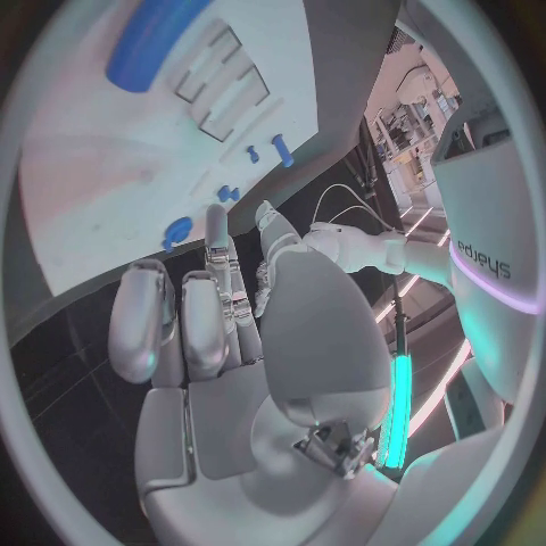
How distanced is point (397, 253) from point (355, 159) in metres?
0.463

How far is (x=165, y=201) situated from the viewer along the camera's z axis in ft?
0.603

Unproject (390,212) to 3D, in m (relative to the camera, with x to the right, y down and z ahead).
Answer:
(1.063, -0.421, 1.034)

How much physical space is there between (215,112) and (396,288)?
76.2 cm

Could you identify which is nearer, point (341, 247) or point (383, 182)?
point (341, 247)

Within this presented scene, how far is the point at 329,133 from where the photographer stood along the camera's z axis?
30.3cm

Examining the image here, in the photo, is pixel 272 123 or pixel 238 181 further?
pixel 238 181

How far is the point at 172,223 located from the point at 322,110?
1.042 ft

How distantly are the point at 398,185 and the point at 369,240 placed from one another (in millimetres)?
3635

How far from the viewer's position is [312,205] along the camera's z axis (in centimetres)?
70.1

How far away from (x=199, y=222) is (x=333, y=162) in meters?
0.584

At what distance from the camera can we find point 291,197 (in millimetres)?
716

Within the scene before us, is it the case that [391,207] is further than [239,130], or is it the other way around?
[391,207]

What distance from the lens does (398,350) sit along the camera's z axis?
1.523ft

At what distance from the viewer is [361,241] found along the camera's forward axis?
0.385m

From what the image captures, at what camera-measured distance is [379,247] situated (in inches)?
15.78

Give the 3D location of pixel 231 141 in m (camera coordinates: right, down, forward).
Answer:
(-0.046, -0.137, 0.169)

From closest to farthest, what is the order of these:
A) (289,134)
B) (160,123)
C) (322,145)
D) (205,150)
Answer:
(160,123), (205,150), (289,134), (322,145)

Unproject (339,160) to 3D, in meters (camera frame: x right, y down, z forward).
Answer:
(0.341, -0.425, 0.607)

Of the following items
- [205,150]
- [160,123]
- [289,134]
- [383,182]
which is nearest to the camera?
[160,123]

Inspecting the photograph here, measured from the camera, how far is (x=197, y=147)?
0.144m

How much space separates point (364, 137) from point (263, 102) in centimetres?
63.1

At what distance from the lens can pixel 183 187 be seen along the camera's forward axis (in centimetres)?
18.7
